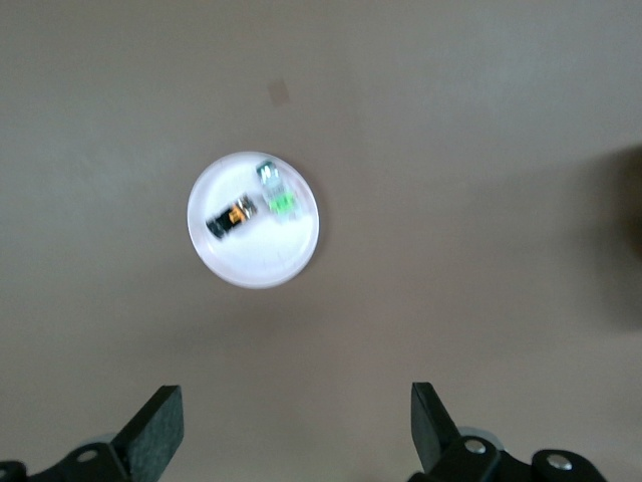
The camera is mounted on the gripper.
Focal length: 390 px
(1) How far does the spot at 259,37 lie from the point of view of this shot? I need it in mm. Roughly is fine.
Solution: 500
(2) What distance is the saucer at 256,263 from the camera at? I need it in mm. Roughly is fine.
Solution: 563
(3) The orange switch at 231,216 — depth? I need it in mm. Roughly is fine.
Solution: 517
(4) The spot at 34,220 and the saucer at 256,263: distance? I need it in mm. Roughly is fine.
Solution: 345
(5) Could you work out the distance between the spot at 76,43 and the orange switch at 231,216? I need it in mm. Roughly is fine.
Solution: 316
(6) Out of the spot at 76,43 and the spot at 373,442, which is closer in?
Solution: spot at 76,43
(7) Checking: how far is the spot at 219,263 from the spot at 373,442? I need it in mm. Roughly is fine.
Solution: 370
